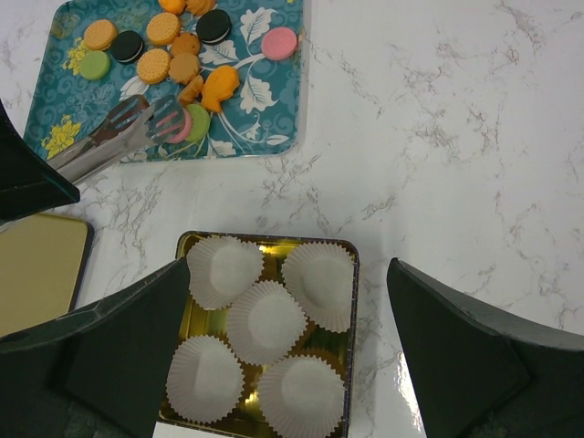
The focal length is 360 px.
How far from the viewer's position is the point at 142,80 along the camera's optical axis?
45.7 centimetres

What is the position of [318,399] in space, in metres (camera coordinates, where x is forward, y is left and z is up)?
(0.299, -0.024, -0.150)

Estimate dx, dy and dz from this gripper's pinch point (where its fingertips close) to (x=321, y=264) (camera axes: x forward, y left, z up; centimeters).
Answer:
(20.0, -3.2, -2.2)

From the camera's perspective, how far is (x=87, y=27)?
1.691ft

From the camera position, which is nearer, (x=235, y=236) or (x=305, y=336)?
(x=305, y=336)

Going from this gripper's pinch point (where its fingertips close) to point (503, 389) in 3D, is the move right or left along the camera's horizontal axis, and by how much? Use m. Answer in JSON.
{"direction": "right", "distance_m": 0.044}

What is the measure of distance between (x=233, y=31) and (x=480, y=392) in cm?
48.1

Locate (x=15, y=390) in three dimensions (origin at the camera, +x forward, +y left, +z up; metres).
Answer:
(0.057, 0.044, -0.027)

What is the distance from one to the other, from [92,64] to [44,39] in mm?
133

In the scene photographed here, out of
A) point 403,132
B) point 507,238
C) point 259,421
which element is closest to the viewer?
point 259,421

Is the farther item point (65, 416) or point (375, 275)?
point (375, 275)

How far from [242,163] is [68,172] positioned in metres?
0.172

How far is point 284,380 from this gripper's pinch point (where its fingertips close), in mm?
199

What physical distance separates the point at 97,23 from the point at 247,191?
1.131ft

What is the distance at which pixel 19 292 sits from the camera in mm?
430

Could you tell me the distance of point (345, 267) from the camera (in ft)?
1.124

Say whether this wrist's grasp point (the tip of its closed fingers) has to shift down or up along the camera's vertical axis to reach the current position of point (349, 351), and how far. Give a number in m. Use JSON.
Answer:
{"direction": "down", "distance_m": 0.085}

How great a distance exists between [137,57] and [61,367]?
499 millimetres

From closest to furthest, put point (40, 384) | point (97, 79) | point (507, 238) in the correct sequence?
1. point (40, 384)
2. point (507, 238)
3. point (97, 79)

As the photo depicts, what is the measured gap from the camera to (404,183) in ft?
1.182

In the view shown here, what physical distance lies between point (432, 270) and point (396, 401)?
0.122m

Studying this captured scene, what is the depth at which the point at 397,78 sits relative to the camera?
391 millimetres

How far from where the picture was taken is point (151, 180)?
43.0cm

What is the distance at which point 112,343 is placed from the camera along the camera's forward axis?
0.087 m

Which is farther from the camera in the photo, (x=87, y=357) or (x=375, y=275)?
(x=375, y=275)

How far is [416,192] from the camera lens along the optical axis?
356 millimetres

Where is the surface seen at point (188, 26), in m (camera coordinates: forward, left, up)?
(0.470, 0.136, 0.257)
